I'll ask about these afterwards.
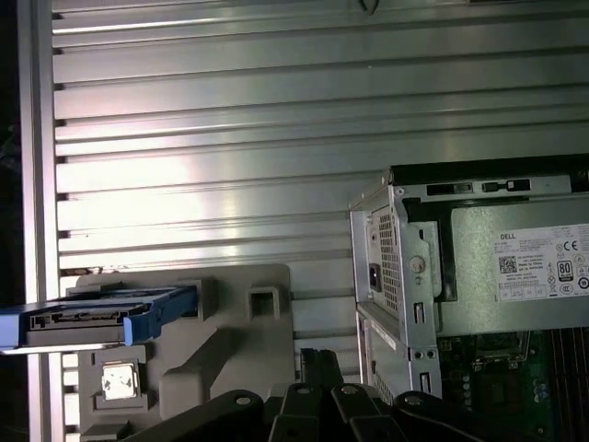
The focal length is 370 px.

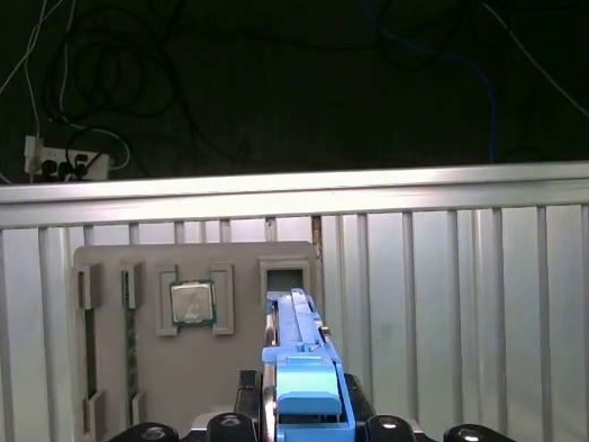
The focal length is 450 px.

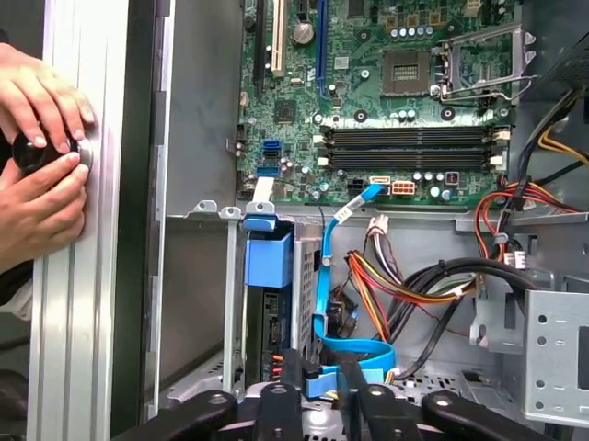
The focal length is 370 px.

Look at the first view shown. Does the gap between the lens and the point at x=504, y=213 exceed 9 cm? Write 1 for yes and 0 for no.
1
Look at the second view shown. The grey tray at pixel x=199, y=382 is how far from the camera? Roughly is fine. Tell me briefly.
That's 38 cm.
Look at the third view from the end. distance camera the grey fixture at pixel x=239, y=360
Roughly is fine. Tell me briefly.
It's roughly 37 cm from the lens.
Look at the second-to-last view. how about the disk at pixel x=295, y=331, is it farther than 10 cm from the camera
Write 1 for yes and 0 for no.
1
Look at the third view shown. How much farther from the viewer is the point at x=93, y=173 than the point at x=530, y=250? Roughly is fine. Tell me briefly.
Estimated 17 cm.
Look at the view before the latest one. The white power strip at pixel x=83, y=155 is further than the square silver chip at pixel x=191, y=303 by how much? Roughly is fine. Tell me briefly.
The white power strip at pixel x=83, y=155 sits 81 cm further back.
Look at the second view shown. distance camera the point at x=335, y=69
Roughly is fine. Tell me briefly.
123 cm.
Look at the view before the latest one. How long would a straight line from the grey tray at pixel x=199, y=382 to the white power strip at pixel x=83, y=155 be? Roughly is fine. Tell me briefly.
Around 98 cm, point to point.
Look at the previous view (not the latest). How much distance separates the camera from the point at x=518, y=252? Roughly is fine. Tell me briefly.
The depth is 40 cm.
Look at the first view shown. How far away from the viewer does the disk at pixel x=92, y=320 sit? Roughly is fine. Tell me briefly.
It's about 22 cm away.
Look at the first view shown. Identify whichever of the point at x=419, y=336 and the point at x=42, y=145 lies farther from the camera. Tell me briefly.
I'd go with the point at x=42, y=145.
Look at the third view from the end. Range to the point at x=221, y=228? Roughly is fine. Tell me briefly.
It's about 38 cm away.
